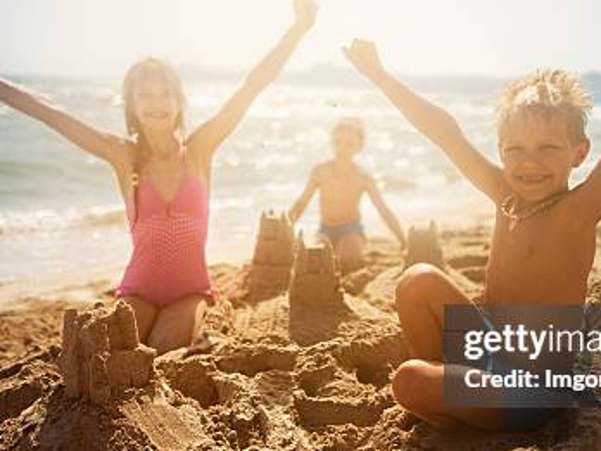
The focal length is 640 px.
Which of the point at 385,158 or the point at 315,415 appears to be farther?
the point at 385,158

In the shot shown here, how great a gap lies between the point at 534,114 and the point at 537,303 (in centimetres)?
75

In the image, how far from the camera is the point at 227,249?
7714mm

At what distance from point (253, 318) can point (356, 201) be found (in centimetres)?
266

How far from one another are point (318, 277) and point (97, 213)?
22.2ft

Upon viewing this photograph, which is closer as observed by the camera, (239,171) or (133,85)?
(133,85)

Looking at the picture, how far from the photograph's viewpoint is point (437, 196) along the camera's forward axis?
12.6m

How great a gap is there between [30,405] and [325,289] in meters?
1.80

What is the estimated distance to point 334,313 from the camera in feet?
12.9

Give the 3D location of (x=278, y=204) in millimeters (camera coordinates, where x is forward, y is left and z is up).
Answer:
(11054, 359, 355)

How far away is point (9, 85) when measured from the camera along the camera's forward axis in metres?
3.63

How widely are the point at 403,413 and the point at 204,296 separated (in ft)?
5.88

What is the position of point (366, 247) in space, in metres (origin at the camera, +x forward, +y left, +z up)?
(6.70, -0.71, -0.24)

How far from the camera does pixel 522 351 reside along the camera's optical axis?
254 cm

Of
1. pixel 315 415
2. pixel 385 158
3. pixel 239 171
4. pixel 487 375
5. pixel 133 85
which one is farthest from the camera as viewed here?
pixel 385 158

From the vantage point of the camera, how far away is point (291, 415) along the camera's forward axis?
107 inches

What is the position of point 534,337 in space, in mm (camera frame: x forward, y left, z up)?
(2533, -958, -459)

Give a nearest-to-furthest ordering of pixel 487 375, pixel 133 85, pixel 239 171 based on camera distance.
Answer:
pixel 487 375, pixel 133 85, pixel 239 171

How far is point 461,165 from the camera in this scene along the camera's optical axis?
2.77 m

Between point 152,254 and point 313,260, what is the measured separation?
38.7 inches

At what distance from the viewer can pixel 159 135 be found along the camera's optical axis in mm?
3998

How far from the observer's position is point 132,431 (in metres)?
2.34

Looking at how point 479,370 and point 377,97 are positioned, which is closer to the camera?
point 479,370
